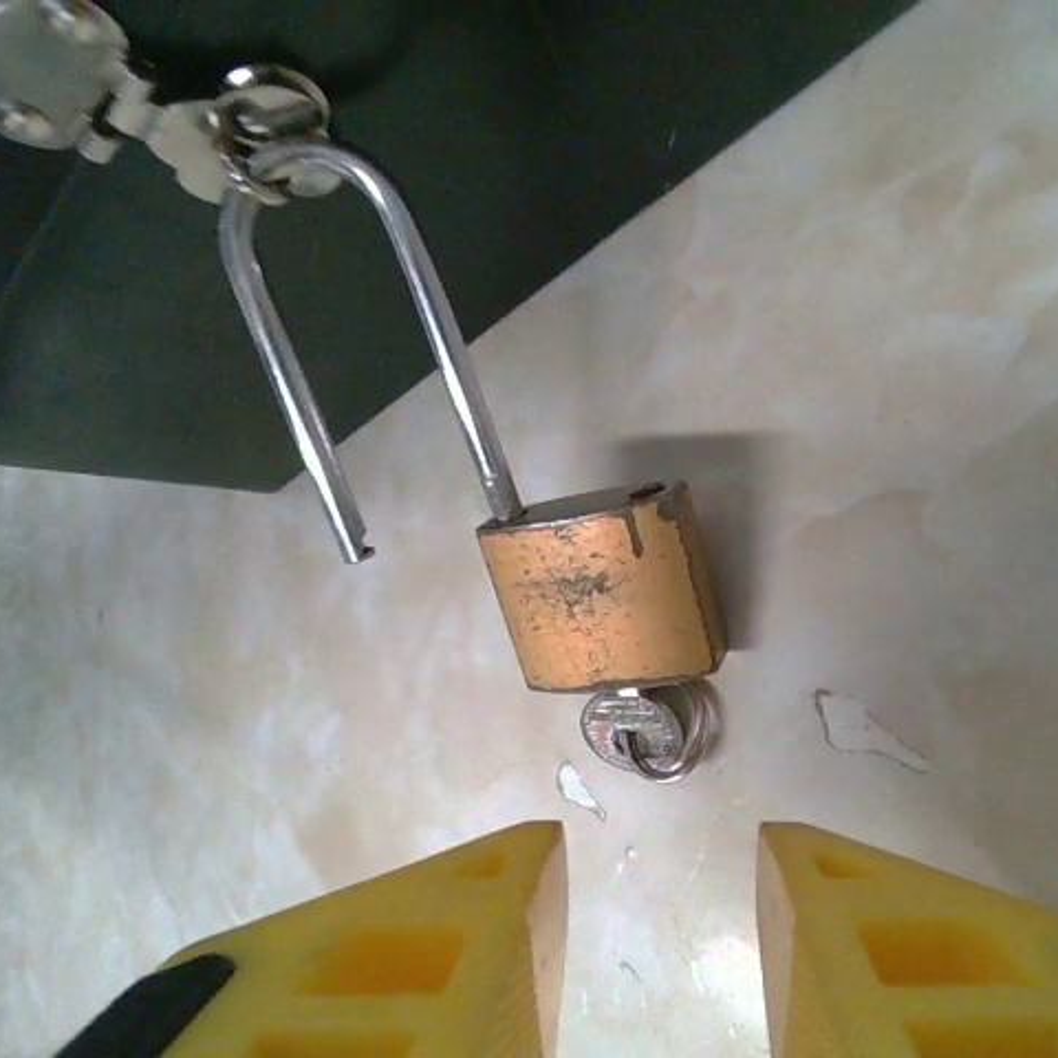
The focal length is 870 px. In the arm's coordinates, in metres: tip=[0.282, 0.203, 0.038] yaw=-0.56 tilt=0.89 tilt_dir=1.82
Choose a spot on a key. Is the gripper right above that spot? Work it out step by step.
Key: pixel (646, 728)
Spot straight below the gripper: (803, 825)
Error right in the image ≈ -0.022 m
Error up in the image ≈ 0.011 m
Image right, in the arm's axes = (cos(yaw), sin(yaw)) = (cos(-0.56), sin(-0.56)) = (0.847, -0.531)
Image up, in the arm's axes = (-sin(yaw), cos(yaw)) = (0.531, 0.847)
Move = error right × image right + error up × image up = -0.022 × (0.847, -0.531) + 0.011 × (0.531, 0.847) = (-0.013, 0.021) m
Target = tip + move = (0.282, 0.203) + (-0.013, 0.021) = (0.269, 0.224) m
Length of the move = √((-0.013)² + 0.021²) = 0.025 m
Lined up (within 0.02 m)? 0.025 ≥ 0.02, so no
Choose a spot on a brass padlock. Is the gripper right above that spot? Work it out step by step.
Brass padlock: pixel (600, 602)
Spot straight below the gripper: (803, 825)
Error right in the image ≈ -0.018 m
Error up in the image ≈ 0.029 m
Image right, in the arm's axes = (cos(yaw), sin(yaw)) = (cos(-0.56), sin(-0.56)) = (0.847, -0.531)
Image up, in the arm's axes = (-sin(yaw), cos(yaw)) = (0.531, 0.847)
Move = error right × image right + error up × image up = -0.018 × (0.847, -0.531) + 0.029 × (0.531, 0.847) = (0.000, 0.034) m
Target = tip + move = (0.282, 0.203) + (0.000, 0.034) = (0.282, 0.237) m
Length of the move = √(0.000² + 0.034²) = 0.034 m
Lined up (within 0.02 m)? 0.034 ≥ 0.02, so no
